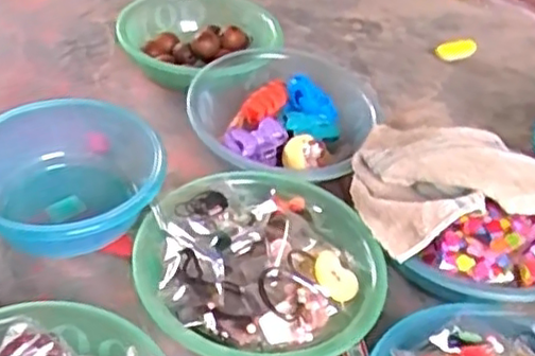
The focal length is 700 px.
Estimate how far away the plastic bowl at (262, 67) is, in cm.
87.9
